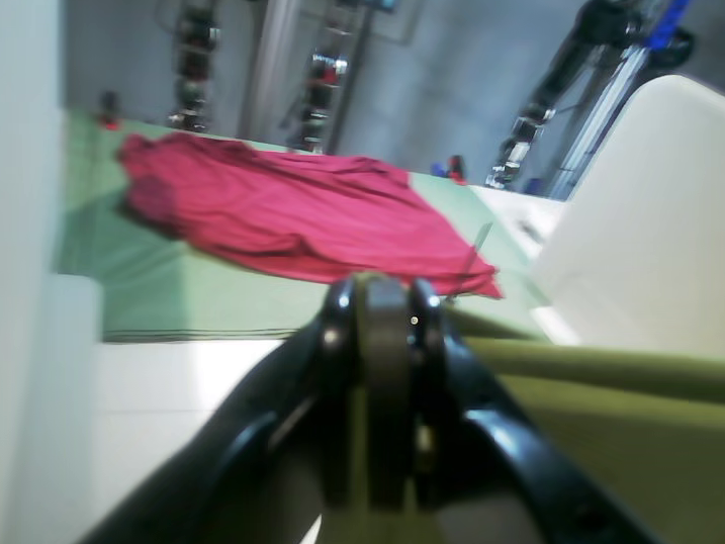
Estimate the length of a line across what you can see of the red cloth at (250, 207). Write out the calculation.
Physical size ~ 66.4 cm
Opposite edges: (129, 191), (459, 235)
Size in pixels = sqrt((459 - 129)**2 + (235 - 191)**2) = 333 px
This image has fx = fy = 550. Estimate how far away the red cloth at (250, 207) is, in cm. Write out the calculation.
Depth = focal length * physical size / size in pixels = 550 * 66.4 / 333 = 109.7 cm
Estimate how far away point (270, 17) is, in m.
1.251
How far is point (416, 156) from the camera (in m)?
2.513
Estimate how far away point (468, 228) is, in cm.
127.0
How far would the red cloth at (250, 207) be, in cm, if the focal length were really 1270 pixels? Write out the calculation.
Depth = focal length * physical size / size in pixels = 1270 * 66.4 / 333 = 253.2 cm
